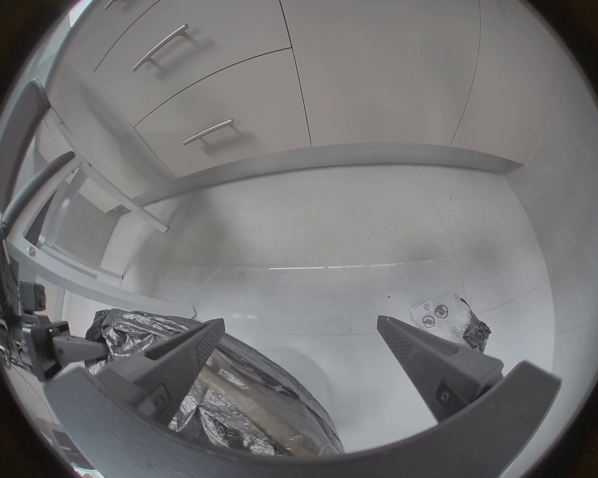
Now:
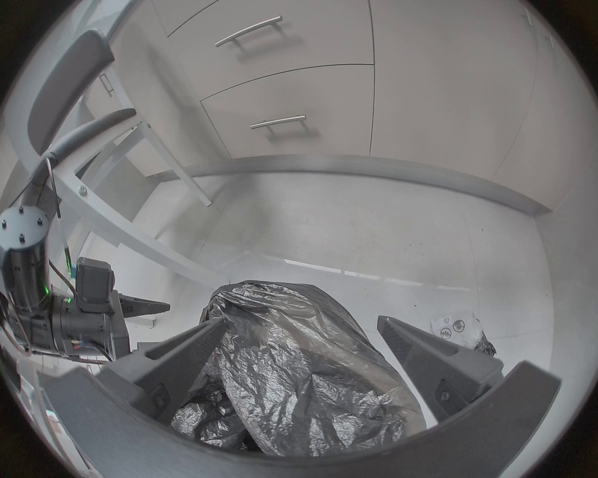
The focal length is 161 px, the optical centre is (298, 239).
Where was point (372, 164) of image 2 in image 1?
[319, 154]
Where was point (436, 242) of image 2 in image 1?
[401, 223]
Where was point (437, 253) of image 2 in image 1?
[404, 234]
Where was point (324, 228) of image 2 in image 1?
[278, 233]
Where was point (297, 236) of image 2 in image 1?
[252, 247]
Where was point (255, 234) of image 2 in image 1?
[211, 253]
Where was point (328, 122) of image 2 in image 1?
[258, 120]
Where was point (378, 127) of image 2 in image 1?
[312, 113]
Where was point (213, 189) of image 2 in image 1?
[168, 214]
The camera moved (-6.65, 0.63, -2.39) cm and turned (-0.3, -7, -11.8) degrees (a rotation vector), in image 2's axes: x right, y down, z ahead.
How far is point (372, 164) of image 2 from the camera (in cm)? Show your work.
In image 1: (319, 154)
Lens distortion: too large to triangulate
Depth by eye ≈ 44.5 cm
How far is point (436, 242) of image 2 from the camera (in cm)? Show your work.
In image 1: (401, 223)
Lens distortion: too large to triangulate
Depth by eye ≈ 34.0 cm
